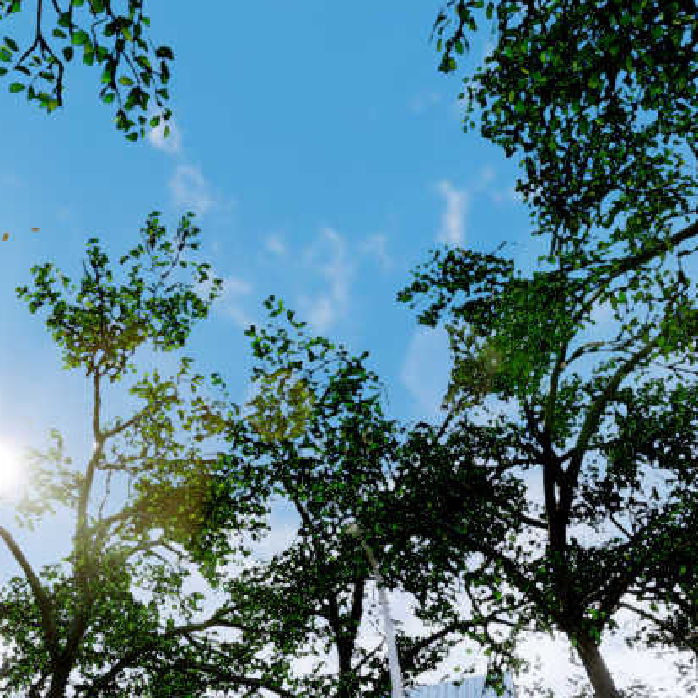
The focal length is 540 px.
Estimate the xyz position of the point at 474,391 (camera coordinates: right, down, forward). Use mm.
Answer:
(3311, 1218, 14096)

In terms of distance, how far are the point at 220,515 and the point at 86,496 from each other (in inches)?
150

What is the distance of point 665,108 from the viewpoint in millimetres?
8251

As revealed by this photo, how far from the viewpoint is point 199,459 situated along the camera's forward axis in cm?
1302

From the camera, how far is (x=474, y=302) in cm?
900

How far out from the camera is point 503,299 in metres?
7.47

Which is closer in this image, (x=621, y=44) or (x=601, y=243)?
(x=621, y=44)

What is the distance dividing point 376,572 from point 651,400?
29.7 ft

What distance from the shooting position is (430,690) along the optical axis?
2592cm

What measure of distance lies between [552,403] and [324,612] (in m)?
11.4

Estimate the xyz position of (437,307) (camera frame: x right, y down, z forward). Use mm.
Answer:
(1610, -681, 9835)

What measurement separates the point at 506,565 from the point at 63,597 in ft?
39.9

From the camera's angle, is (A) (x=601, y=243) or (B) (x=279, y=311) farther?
(B) (x=279, y=311)

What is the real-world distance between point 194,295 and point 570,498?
10.3m

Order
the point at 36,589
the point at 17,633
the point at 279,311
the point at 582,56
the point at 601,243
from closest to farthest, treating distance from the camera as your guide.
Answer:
the point at 582,56, the point at 601,243, the point at 279,311, the point at 36,589, the point at 17,633

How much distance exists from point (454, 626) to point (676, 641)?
8.11 metres

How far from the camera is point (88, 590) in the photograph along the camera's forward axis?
46.1 ft

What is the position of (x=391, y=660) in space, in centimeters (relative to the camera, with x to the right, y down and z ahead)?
(94, 680, 1118)

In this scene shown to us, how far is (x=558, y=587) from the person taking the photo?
11.7m

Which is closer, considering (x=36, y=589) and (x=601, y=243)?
(x=601, y=243)

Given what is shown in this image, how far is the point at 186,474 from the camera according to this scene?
1293cm

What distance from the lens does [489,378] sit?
14893 mm

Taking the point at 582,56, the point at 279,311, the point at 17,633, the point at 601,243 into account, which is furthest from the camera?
the point at 17,633
